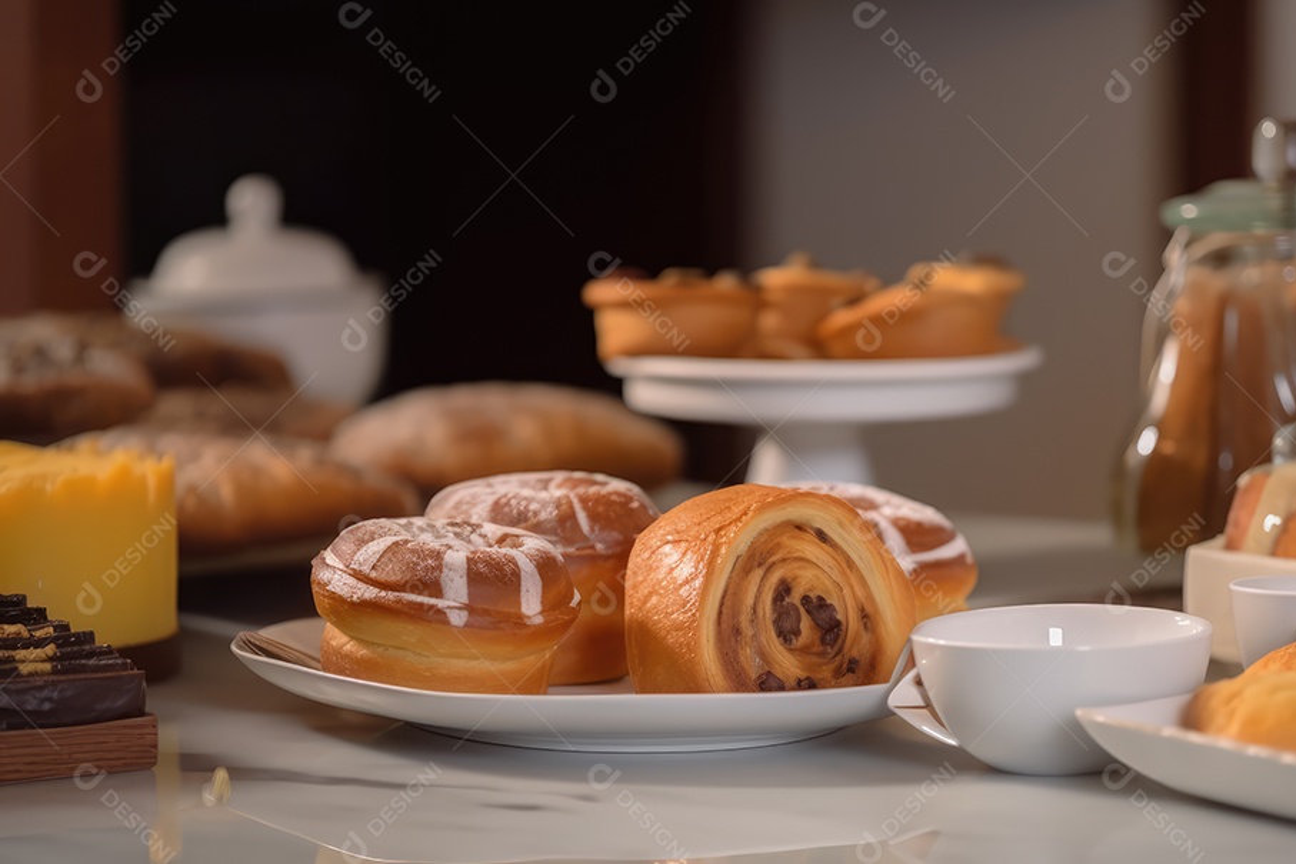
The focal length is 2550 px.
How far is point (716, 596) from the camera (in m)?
0.94
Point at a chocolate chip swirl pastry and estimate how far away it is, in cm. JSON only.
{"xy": [763, 596], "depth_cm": 95.4}
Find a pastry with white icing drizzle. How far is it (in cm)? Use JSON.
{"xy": [443, 603], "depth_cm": 94.4}
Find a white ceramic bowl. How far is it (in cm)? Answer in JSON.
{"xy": [1045, 677], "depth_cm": 89.1}
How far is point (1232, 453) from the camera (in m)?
1.30
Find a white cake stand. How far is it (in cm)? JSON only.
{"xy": [818, 400], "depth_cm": 134.6}
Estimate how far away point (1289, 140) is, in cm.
129.6
